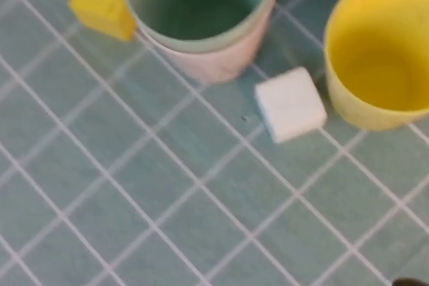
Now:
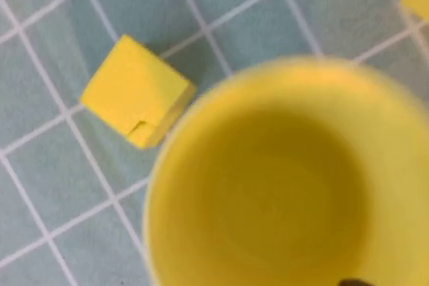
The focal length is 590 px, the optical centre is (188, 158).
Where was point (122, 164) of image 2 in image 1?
[103, 57]
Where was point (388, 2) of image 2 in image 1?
out of view
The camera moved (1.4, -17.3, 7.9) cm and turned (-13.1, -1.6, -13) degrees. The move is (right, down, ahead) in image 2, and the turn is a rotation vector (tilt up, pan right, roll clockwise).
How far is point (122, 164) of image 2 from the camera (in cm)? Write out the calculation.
In image 1: (103, 57)
Lens distortion: small
Corrected for the turn = (103, 57) rotated by (13.1, 1.6, 13) degrees = (157, -105)
Disparity in y = -105 - 164 = -269 px
Pixels from centre = -105 - 158 = -263 px
Depth = (focal length * move down - pixels from centre * move ahead) / disparity = (590 * (-17.3) - (-263) * 7.9) / (-269) = (-10207 - (-2077.7)) / (-269) = -8129.3 / (-269) = 30.2 cm
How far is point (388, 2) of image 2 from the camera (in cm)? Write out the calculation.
In image 1: out of view, so can't triangulate
Depth ~ 25.8 cm
